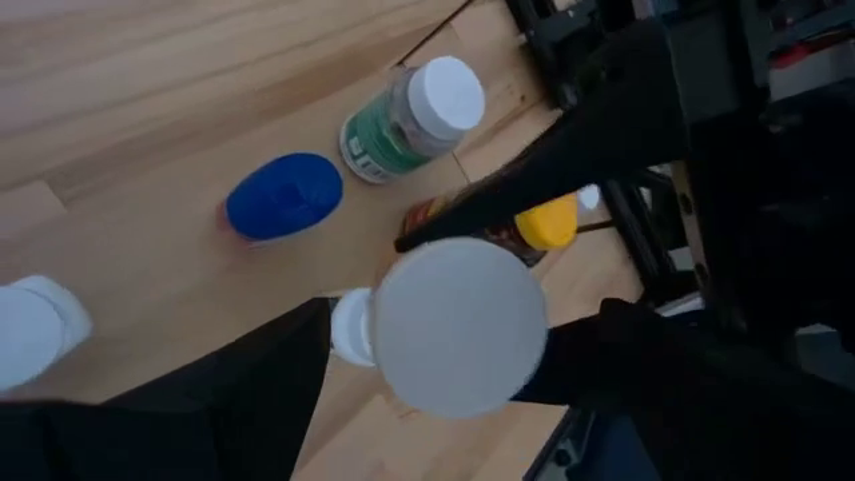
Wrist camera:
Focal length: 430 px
Would it be a mistake to describe the blue cap at pixel column 283, row 199 as being to the right of the white cap at pixel column 444, row 91 in this photo? Format: JSON -> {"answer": "yes"}
From the camera's view, which side of the blue cap at pixel column 283, row 199 should I push, left or right, to slide it toward the white cap at pixel column 444, row 91? Format: JSON -> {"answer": "left"}
